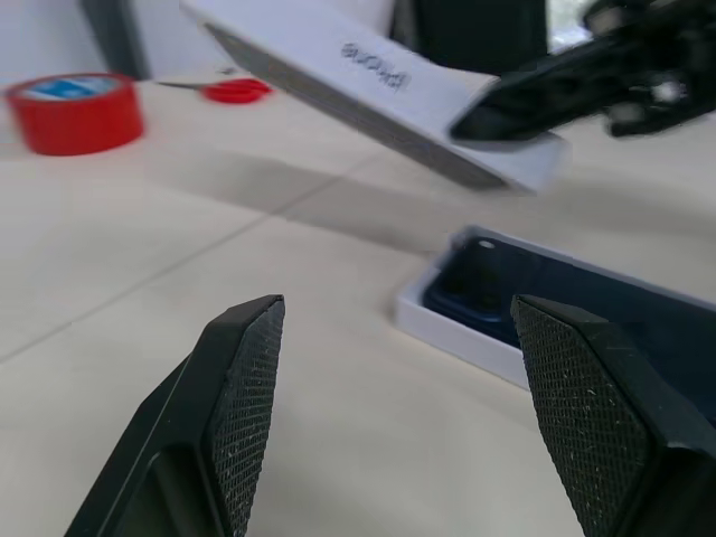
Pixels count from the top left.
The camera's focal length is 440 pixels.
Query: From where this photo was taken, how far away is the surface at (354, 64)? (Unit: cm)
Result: 19.3
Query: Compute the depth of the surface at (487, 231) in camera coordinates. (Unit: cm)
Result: 27.4
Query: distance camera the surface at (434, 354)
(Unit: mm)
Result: 211
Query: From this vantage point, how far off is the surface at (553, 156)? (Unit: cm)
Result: 20.3
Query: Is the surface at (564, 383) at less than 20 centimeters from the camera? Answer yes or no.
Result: Yes
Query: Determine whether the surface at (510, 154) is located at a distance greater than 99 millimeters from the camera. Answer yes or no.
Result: Yes
